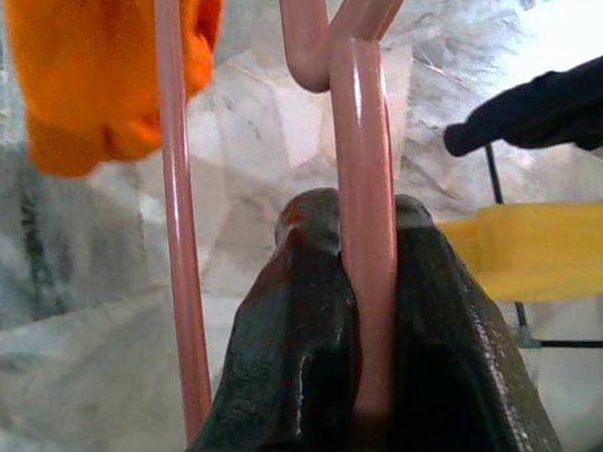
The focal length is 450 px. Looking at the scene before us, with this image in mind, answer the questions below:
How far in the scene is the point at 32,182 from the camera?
2.253 feet

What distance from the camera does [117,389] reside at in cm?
72.8

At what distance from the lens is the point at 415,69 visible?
105.3 cm

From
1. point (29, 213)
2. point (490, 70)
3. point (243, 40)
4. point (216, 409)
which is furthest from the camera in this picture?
point (490, 70)

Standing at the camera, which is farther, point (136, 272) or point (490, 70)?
point (490, 70)

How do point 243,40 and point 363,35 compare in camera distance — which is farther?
point 243,40

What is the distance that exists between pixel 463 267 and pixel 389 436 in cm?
2.6

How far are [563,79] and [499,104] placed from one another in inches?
3.20

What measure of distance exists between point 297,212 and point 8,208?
72.7cm

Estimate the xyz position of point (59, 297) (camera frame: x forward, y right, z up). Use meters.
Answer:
(0.696, -0.360, -0.107)

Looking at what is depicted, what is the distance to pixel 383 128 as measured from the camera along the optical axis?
66 millimetres

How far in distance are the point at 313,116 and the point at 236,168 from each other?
0.202m

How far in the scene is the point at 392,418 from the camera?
0.064 m

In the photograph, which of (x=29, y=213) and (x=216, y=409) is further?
(x=29, y=213)

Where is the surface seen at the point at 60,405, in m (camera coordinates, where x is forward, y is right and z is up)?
(0.693, -0.354, -0.264)

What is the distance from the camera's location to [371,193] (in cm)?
6.5

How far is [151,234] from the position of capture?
758 mm

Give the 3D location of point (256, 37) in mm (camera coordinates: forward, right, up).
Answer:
(872, -86, 366)

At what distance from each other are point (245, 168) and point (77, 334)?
1.255 feet

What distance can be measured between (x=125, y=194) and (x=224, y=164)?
176 millimetres

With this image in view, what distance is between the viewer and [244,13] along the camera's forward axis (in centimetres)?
86.5

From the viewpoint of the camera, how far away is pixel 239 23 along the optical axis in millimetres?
858

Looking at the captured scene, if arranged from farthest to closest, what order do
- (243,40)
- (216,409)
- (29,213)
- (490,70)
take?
(490,70) → (243,40) → (29,213) → (216,409)
